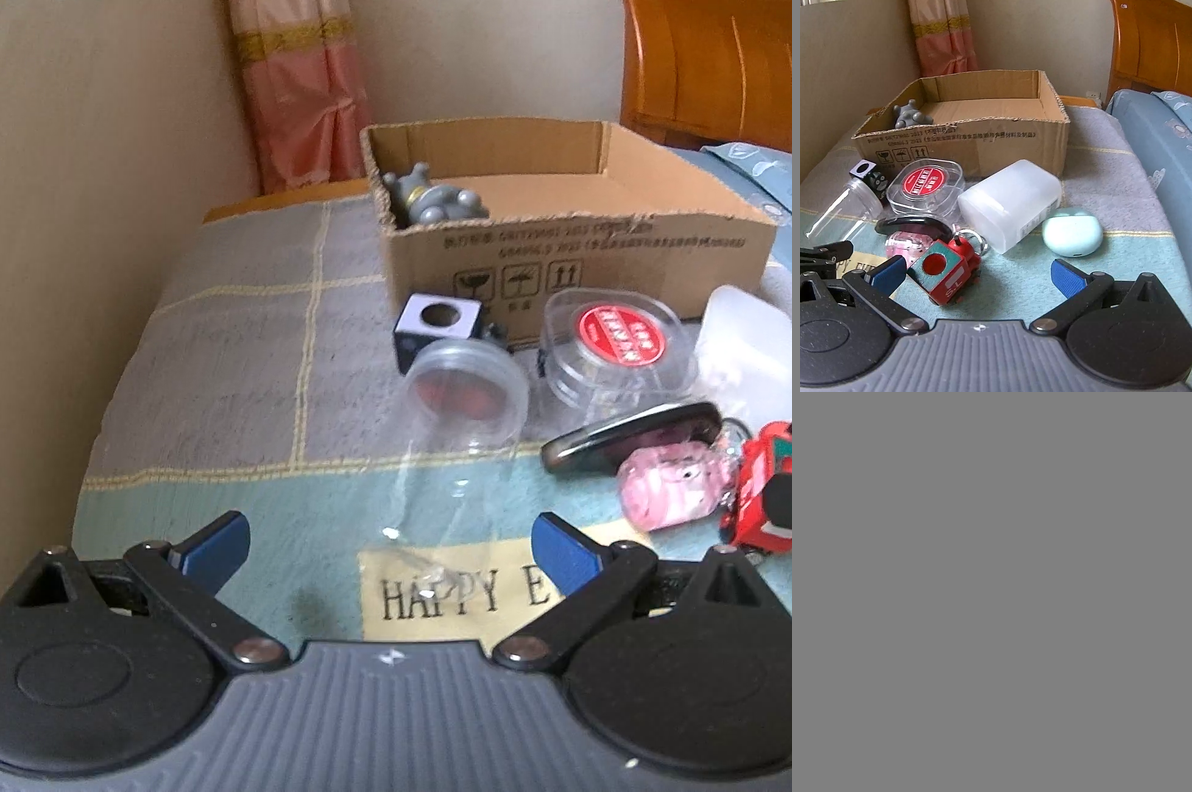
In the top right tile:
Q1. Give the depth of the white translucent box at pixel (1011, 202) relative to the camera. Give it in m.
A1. roughly 0.191 m

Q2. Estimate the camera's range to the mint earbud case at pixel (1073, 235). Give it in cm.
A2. roughly 18.9 cm

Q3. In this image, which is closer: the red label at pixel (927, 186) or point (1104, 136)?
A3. the red label at pixel (927, 186)

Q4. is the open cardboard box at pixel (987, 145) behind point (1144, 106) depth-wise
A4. nope

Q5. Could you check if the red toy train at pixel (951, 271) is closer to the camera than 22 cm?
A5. yep

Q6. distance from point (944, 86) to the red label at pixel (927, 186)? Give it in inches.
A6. roughly 11.8 in

